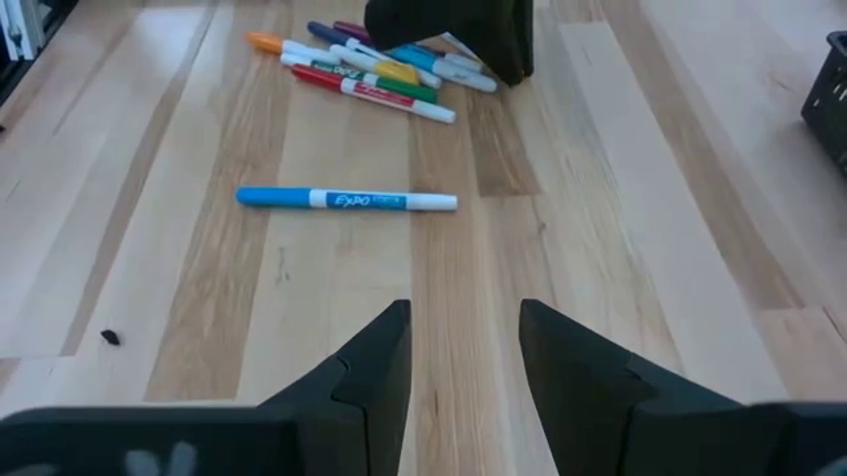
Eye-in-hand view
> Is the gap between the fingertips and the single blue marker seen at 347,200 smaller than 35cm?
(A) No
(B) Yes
(B)
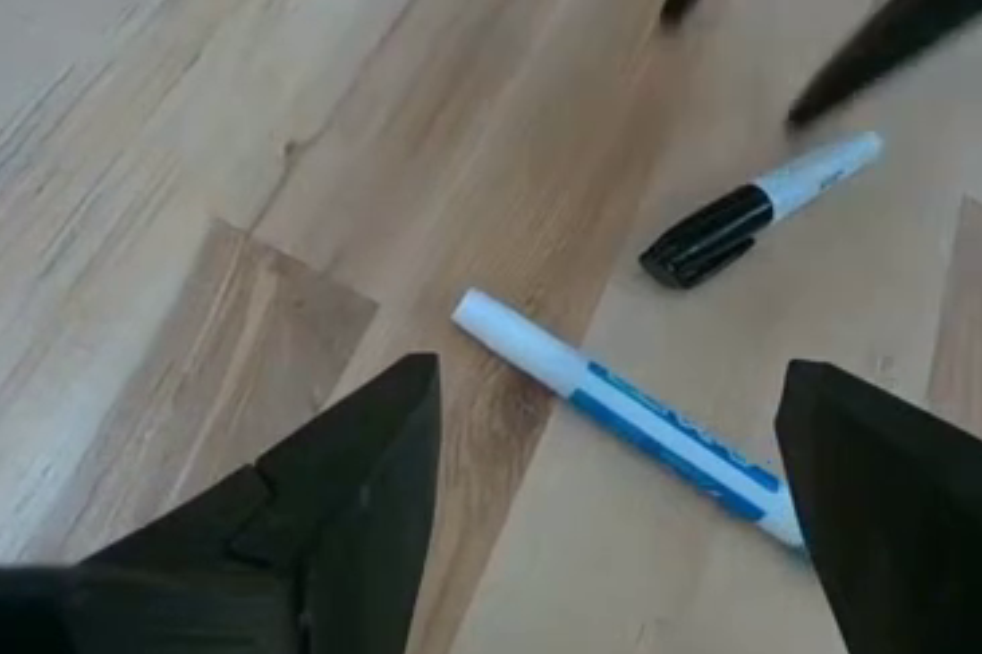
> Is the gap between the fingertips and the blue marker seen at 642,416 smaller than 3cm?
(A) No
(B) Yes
(A)
